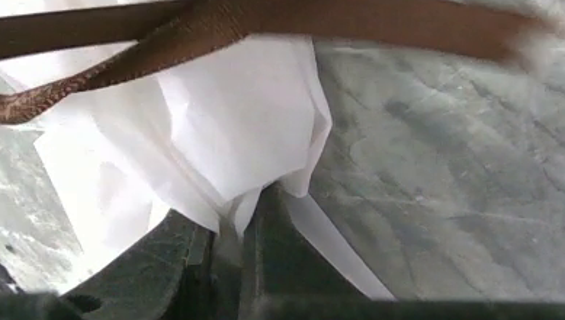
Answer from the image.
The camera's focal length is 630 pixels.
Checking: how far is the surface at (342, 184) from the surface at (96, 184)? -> 5.5 centimeters.
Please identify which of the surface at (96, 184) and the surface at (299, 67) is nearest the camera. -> The surface at (299, 67).
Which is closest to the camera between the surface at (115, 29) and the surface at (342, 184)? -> The surface at (115, 29).
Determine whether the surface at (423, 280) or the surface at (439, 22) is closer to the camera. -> The surface at (439, 22).
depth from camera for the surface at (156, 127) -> 10.8 centimeters.
